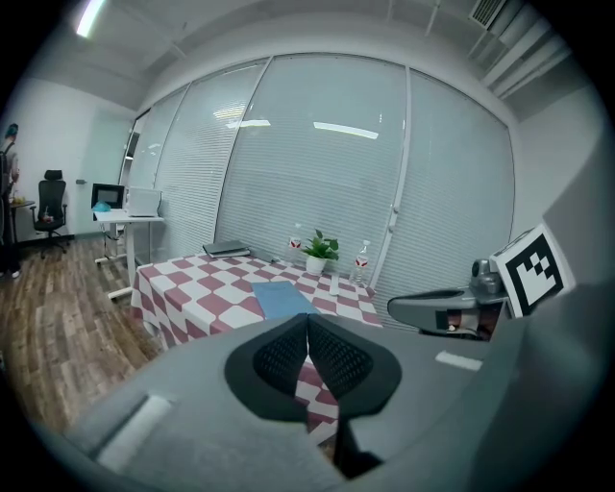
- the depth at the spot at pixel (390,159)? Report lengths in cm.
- ~69.2 centimetres
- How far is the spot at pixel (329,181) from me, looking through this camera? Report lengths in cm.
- ~77.2 centimetres
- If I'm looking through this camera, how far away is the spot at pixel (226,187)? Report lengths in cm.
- ~88.8 centimetres
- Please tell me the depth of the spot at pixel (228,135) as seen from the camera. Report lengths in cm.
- ~83.9 centimetres
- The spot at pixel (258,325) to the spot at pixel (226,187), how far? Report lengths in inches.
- ~41.7 inches
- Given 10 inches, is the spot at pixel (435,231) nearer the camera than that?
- no
